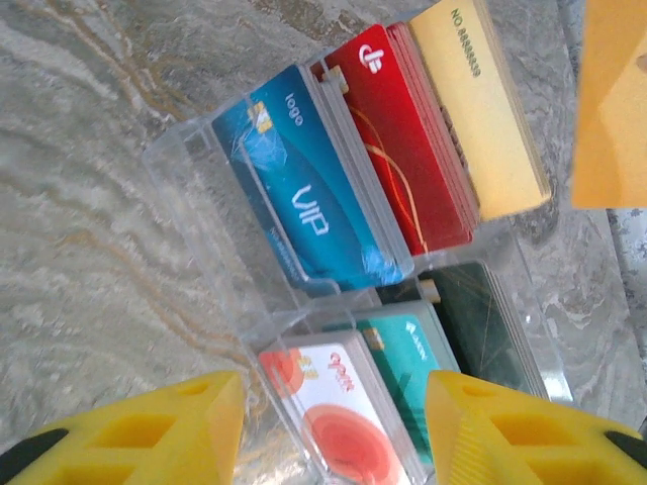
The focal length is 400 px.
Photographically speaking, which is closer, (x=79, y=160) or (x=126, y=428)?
(x=126, y=428)

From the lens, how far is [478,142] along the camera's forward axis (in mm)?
161

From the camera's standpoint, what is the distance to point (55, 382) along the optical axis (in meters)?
0.15

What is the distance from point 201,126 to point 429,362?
0.16 metres

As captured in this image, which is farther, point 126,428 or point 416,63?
point 416,63

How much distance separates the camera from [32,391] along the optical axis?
0.15m

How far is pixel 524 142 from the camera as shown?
15.8 cm

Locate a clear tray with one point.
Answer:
(192, 192)

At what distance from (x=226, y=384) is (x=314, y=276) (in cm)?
10.2

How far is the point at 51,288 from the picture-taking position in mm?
154

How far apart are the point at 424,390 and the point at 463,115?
120 mm

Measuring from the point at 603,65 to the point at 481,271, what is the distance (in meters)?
0.08

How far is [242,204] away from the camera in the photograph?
0.684ft

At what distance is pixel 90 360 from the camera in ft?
0.52

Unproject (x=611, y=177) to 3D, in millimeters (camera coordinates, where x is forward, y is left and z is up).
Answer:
(139, -100, 23)

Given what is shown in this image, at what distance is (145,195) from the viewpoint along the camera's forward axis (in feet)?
0.59

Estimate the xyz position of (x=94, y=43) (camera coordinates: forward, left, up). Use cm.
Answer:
(17.5, 10.4, 8.9)

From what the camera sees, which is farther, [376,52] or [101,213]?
[101,213]
